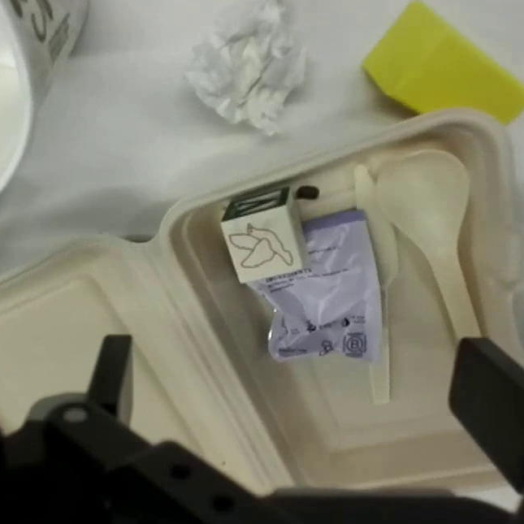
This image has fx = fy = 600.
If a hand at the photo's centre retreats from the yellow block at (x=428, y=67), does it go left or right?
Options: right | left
left

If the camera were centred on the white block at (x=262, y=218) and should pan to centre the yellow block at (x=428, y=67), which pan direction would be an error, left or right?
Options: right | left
left

